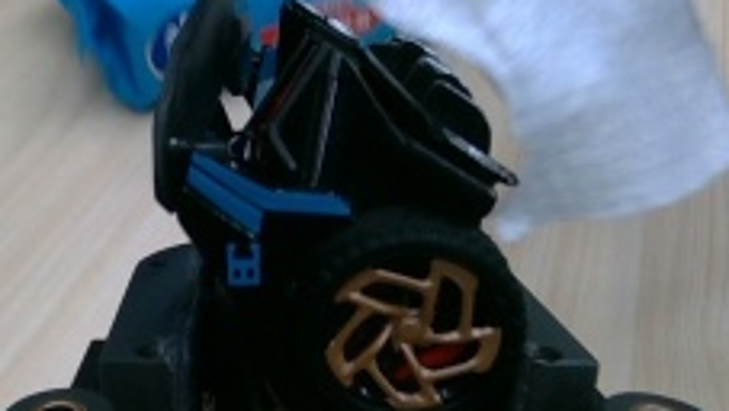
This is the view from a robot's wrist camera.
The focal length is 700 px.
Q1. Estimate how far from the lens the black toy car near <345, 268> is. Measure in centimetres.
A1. 7.4 cm.

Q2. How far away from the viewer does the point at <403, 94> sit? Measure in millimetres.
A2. 82 mm.

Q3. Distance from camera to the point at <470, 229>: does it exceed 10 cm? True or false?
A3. False.

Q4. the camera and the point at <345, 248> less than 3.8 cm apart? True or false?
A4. False.

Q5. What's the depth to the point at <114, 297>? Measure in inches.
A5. 9.1 in.

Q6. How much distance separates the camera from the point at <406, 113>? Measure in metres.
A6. 0.082 m.

